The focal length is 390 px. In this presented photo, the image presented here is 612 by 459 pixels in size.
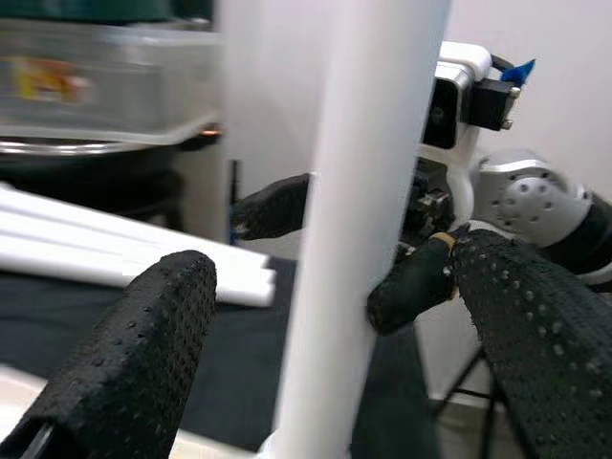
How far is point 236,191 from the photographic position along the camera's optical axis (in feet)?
2.64

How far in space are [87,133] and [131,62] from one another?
0.12 meters

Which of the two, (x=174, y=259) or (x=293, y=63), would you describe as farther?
(x=293, y=63)

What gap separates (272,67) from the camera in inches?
32.32

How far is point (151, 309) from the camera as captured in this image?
0.07m

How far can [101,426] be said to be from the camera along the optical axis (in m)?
0.05

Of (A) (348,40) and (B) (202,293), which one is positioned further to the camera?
(A) (348,40)

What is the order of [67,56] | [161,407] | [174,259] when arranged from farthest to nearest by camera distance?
[67,56]
[174,259]
[161,407]

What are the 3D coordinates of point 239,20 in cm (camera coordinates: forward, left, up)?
(80.2, 14.1, 42.2)

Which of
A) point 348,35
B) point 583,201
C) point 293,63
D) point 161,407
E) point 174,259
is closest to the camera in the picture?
point 161,407

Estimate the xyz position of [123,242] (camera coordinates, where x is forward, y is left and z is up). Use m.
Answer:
(0.436, 0.207, -0.020)

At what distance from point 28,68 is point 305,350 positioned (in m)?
0.57

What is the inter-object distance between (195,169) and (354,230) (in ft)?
2.58

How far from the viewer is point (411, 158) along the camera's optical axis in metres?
0.14

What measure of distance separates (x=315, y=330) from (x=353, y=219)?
51mm

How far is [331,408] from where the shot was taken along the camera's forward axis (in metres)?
0.17

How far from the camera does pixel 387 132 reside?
0.13 m

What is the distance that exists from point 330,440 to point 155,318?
146 millimetres

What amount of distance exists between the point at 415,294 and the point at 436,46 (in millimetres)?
88

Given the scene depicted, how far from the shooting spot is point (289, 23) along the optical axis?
0.80 m

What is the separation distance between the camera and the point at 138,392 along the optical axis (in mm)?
60

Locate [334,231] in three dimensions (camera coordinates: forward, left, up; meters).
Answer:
(0.143, -0.010, -0.003)

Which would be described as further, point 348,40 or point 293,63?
point 293,63
